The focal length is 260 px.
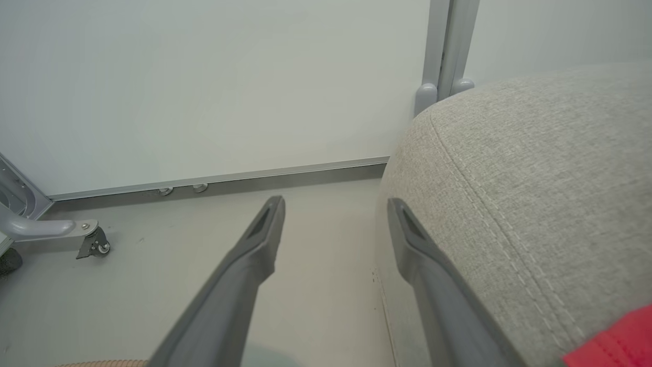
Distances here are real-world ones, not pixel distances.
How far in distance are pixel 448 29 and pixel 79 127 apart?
731mm

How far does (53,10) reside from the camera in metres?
0.372

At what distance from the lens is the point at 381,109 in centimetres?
50.7

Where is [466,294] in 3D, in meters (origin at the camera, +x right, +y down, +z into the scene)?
(0.036, 0.028, 0.065)

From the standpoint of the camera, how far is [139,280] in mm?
510

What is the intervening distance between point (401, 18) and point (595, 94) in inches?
12.63

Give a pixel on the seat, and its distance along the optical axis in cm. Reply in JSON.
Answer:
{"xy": [542, 179], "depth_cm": 13.2}

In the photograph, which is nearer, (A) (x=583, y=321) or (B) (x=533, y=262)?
(A) (x=583, y=321)

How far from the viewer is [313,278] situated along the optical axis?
1.536 feet

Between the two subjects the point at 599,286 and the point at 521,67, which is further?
the point at 521,67

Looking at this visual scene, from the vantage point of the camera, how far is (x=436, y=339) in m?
0.063

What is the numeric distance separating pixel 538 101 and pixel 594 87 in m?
0.041

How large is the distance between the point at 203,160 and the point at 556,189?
0.599 m

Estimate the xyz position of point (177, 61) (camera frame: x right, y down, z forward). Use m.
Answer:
(-0.255, -0.211, 0.435)

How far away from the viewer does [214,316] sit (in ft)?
0.201

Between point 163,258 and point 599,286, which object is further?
point 163,258

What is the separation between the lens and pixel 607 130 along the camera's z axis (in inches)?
5.40

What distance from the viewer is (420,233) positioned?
8.7 centimetres
